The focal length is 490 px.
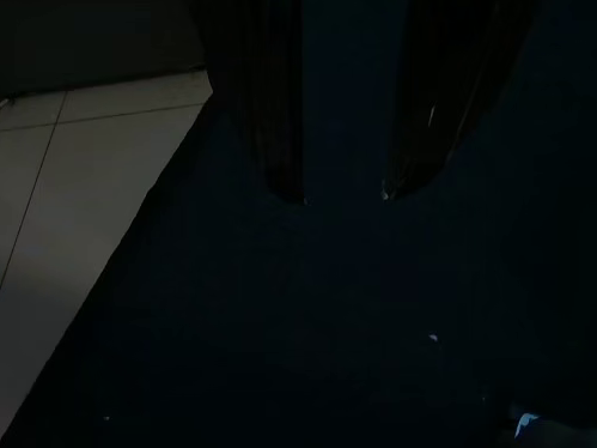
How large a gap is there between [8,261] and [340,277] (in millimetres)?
928

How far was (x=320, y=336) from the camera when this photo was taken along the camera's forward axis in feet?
1.164

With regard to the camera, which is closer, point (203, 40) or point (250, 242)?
point (203, 40)

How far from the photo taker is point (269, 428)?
335 millimetres

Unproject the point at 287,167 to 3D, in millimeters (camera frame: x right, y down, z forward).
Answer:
(-2, -10, 85)

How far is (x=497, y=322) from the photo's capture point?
0.336m

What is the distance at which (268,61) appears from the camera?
0.068 metres

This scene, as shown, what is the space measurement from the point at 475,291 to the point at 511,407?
0.265ft

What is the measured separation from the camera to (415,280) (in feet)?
1.178

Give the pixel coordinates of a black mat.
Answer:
(281,376)

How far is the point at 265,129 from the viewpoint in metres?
0.078

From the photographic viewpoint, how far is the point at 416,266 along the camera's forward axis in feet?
1.191

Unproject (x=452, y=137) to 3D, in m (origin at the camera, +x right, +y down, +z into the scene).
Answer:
(0.025, -0.014, 0.080)

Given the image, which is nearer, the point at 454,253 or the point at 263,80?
the point at 263,80

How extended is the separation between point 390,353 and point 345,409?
0.050 metres

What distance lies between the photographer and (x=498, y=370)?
12.72 inches

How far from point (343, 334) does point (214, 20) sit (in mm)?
310
